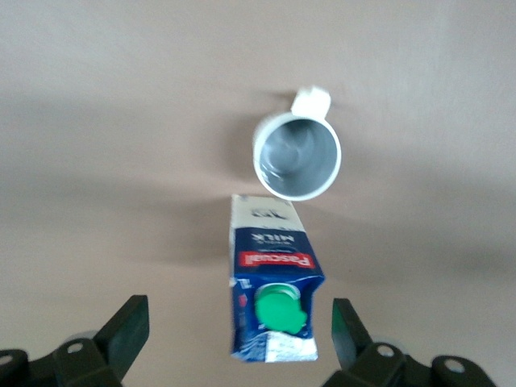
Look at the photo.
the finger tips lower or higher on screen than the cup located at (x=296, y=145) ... lower
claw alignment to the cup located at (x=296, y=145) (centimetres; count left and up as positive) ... (-5.4, 10.6)
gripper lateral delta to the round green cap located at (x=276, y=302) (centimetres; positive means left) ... -2.2
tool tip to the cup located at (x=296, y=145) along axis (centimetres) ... 23.6
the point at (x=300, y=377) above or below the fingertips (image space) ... below
